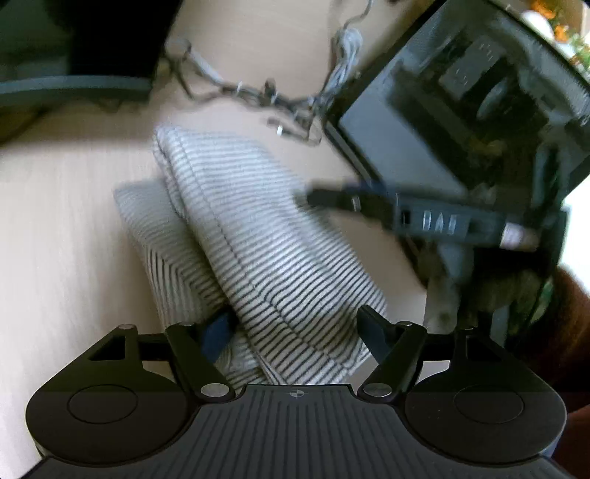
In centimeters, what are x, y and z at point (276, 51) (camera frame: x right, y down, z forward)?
(-3.1, -30.2, 36.3)

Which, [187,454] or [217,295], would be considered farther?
[217,295]

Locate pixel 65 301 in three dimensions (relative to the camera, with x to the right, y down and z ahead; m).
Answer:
(-0.153, 0.040, 0.133)

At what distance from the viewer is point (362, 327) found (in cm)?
12.8

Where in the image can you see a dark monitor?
(74,55)

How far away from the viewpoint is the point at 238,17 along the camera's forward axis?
0.283 meters

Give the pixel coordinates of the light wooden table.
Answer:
(55, 228)

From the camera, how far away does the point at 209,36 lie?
29.1 centimetres

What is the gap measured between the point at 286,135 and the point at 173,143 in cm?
28.7

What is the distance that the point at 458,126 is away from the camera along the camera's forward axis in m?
0.336

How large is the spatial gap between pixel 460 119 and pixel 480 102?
0.142ft

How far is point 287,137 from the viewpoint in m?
0.407

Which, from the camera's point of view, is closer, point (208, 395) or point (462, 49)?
point (208, 395)

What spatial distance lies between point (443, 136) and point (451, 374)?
401mm

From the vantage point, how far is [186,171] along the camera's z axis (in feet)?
0.469

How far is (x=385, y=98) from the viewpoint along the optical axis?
1.327ft

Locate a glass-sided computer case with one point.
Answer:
(461, 111)

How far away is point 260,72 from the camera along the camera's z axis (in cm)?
38.9

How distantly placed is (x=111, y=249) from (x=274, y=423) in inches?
7.23

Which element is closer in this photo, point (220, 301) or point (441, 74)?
point (220, 301)
